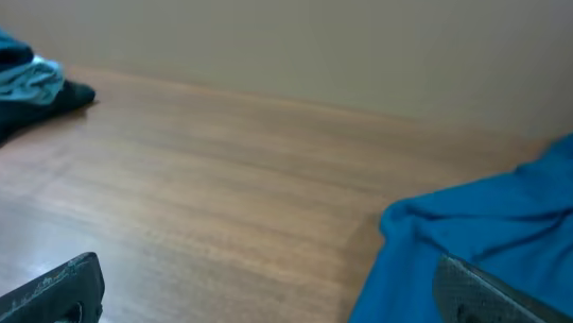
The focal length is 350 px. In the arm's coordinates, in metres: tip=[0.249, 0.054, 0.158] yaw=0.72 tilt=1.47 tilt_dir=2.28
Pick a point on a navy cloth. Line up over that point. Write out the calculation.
Navy cloth: at (510, 221)
Where the gripper would land: below the image
Error right in the image: about 0.244 m
Error up in the image: about 0.193 m
Image right, in the arm's axes = (cos(yaw), sin(yaw)) = (cos(0.72), sin(0.72)) = (0.752, 0.659)
Image up, in the arm's axes = (-sin(yaw), cos(yaw)) = (-0.659, 0.752)
Move = error right * image right + error up * image up = 0.244 * (0.752, 0.659) + 0.193 * (-0.659, 0.752) = (0.056, 0.306) m
Goal = tip + move = (0.249, 0.054) + (0.056, 0.306) = (0.305, 0.360) m
Length of the move = sqrt(0.056^2 + 0.306^2) = 0.311 m
Lined up before moving (within 0.02 m)? 0.311 >= 0.02, so no
